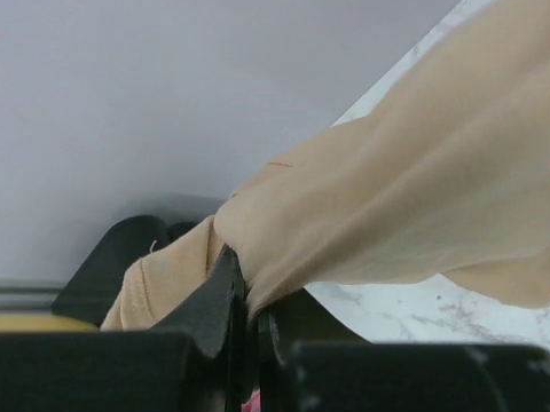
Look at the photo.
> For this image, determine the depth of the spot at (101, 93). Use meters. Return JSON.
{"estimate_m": 0.361}
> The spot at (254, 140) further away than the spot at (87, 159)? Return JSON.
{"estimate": true}
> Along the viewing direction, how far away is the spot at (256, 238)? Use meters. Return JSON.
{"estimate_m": 0.123}
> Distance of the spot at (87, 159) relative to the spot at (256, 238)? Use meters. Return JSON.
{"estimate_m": 0.342}
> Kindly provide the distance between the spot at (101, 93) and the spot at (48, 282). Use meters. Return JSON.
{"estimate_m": 0.299}
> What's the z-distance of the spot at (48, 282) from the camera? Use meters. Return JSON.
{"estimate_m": 0.548}
